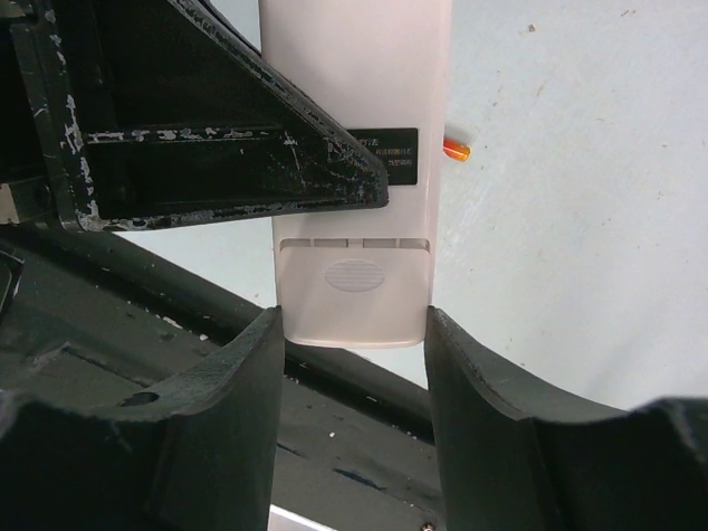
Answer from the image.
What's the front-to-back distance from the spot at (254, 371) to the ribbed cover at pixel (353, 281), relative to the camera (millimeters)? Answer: 47 millimetres
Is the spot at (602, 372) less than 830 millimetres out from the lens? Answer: yep
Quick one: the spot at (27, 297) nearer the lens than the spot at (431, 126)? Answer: nope
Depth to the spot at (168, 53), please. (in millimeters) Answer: 112 millimetres
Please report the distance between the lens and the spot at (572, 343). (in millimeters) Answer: 331 millimetres
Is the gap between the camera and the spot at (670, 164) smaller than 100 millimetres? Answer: nope
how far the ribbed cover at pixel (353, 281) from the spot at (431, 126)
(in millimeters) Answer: 53 millimetres
